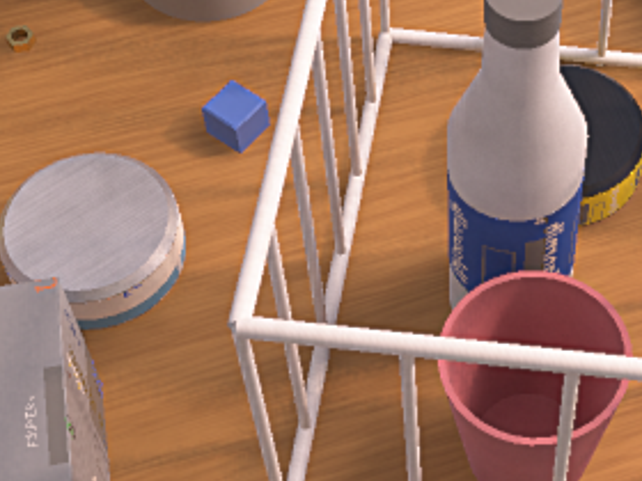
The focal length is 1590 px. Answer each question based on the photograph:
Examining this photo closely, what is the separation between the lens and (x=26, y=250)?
30.83 inches

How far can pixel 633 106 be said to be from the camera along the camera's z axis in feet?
2.63

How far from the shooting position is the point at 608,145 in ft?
2.59

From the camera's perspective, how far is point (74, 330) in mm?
720
